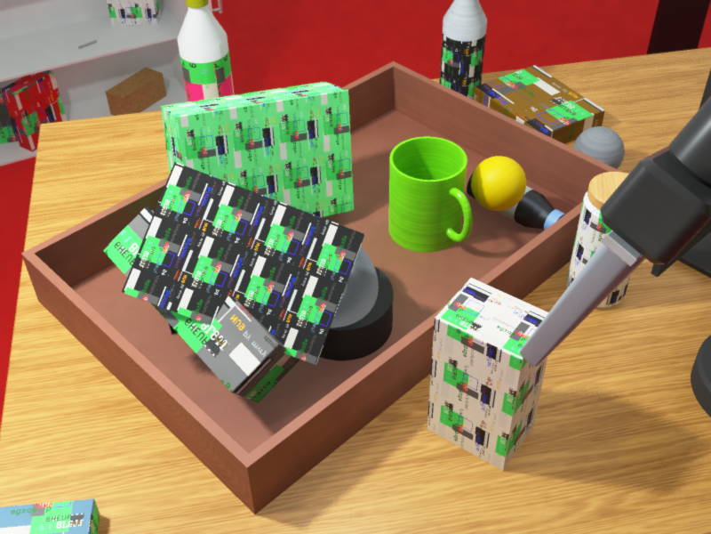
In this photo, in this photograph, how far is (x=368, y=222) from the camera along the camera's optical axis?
111.6 cm

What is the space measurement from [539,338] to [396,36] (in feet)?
9.389

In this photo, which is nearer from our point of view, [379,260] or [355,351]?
[355,351]

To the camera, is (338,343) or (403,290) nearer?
(338,343)

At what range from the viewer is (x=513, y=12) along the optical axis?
11.286ft

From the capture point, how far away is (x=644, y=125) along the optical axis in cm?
127.7

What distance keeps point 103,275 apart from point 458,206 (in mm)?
436

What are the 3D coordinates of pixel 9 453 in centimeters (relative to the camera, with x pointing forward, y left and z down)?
(86.2, 34.4, 18.5)

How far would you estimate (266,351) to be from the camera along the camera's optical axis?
835 millimetres

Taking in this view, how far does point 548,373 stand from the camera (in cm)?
93.0

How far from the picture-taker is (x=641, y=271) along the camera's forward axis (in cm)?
104.5

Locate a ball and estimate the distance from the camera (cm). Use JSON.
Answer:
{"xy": [602, 145], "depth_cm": 113.7}

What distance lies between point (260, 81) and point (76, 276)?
2151mm

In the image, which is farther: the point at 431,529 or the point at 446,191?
the point at 446,191

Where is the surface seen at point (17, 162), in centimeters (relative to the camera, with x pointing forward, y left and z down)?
(273.2, 106.3, -32.8)

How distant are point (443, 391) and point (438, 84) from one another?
21.69 inches

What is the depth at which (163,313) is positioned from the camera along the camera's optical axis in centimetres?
87.2

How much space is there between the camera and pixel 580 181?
1111mm
